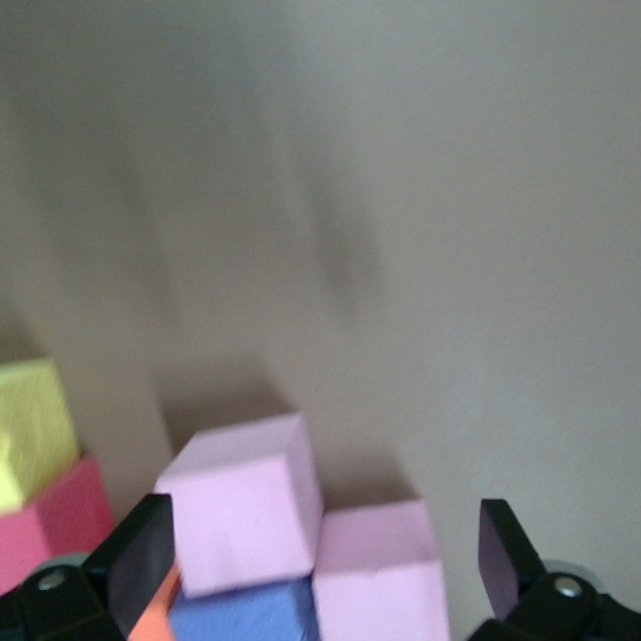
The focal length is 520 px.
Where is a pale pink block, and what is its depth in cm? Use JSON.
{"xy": [243, 489], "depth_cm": 23.4}
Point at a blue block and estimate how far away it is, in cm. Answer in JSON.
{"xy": [268, 614], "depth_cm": 24.4}
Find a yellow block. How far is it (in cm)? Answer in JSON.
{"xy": [2, 442], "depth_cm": 23.7}
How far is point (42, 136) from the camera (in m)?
0.27
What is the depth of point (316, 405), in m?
0.29
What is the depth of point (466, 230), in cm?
27.5
